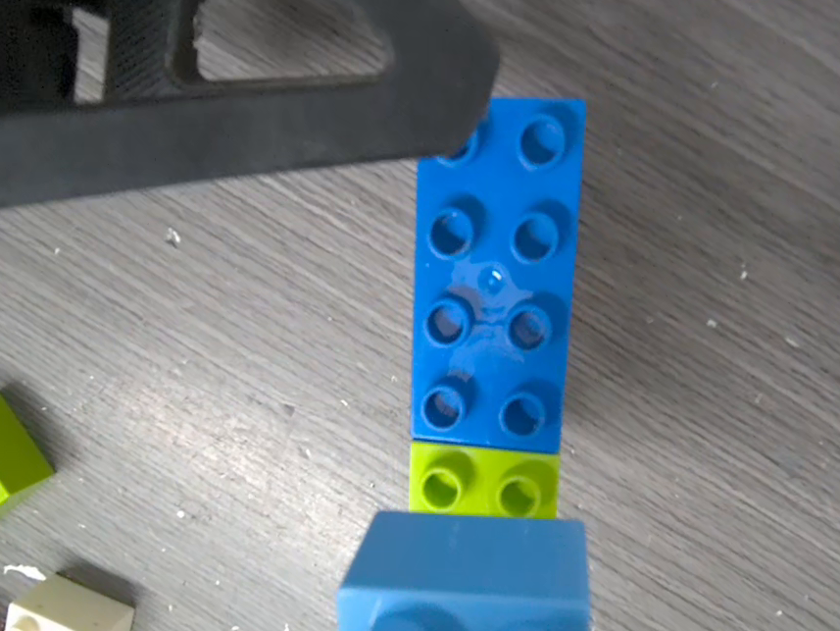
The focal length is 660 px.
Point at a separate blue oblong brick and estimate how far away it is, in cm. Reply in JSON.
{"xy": [468, 208], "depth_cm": 9.6}
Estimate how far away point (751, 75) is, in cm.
16.6
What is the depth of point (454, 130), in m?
0.091
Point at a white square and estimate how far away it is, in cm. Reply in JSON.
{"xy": [69, 629], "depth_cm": 20.7}
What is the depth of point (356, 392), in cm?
19.8
